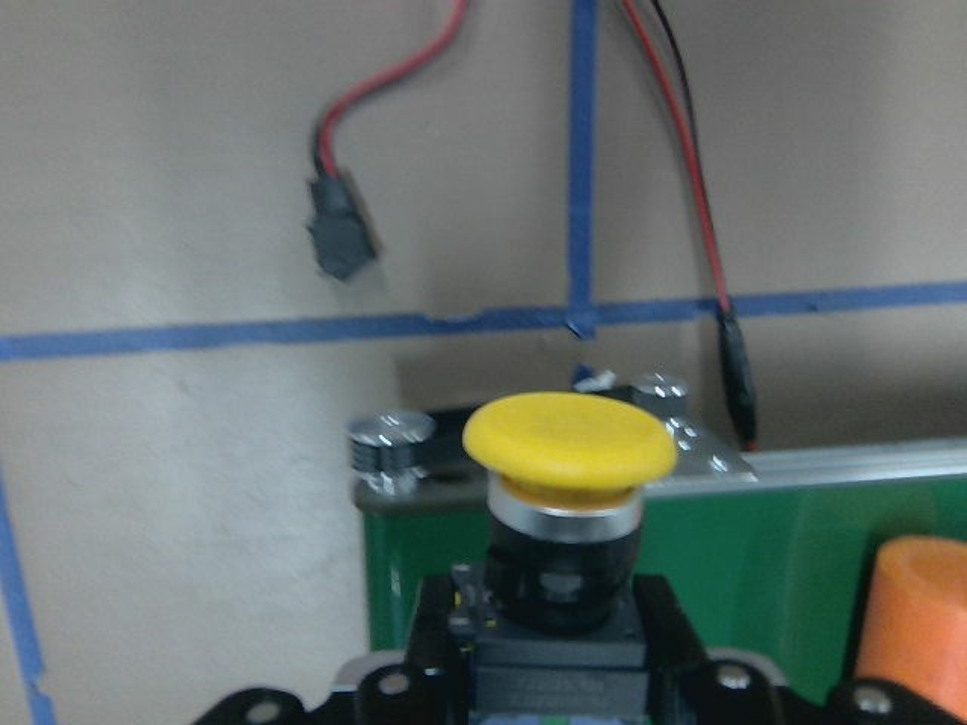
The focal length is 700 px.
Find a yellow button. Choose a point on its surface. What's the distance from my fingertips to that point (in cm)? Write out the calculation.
Where the fingertips would meet: at (541, 616), depth: about 16.0 cm
Yellow button: at (565, 446), depth: about 12.3 cm
Forward = object depth - fingertip depth = 12.3 - 16.0 = -3.7 cm
Right of the fingertips: about 0.1 cm
Down from the fingertips: about -4.3 cm
Straight-line distance = sqrt(forward^2 + right^2 + down^2) = sqrt((-3.7)^2 + 0.1^2 + (-4.3)^2) = 5.7 cm
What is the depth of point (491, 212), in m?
0.256
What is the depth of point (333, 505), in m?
0.285
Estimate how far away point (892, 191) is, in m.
0.275
